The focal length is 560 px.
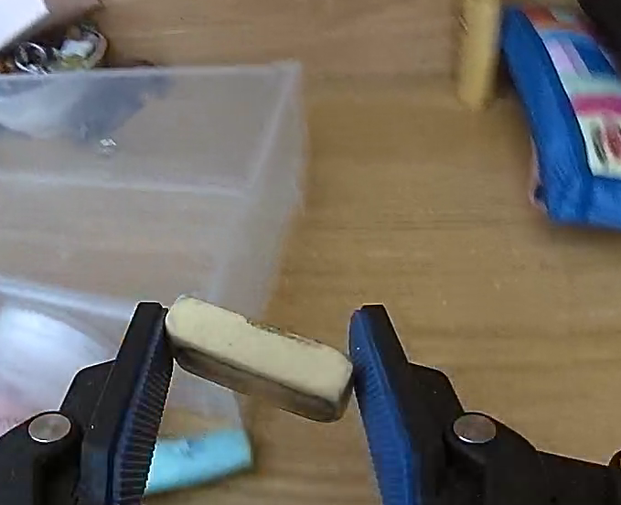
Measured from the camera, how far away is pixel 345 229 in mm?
302

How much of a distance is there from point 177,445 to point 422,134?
0.813 ft

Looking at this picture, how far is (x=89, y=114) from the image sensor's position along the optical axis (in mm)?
320

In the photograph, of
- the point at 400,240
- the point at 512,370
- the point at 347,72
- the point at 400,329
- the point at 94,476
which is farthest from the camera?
the point at 347,72

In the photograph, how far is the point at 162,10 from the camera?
0.386 metres

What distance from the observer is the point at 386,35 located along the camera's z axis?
39.1 cm

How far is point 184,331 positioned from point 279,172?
0.479ft

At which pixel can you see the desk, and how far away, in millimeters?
[447,235], 294 millimeters

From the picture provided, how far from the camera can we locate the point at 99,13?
1.276 feet

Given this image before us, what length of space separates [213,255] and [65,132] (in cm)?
15.0

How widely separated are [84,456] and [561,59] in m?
0.309

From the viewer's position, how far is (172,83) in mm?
292

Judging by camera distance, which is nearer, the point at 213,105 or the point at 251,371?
the point at 251,371

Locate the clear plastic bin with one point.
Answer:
[120, 198]

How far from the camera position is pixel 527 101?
295 millimetres

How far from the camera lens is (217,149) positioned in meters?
0.322

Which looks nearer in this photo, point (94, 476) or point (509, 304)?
point (94, 476)

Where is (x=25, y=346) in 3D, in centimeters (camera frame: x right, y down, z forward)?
(-10.1, 3.6, 18.2)

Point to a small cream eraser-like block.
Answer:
(258, 370)

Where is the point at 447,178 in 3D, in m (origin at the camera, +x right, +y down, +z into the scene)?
(0.081, -0.042, 0.325)
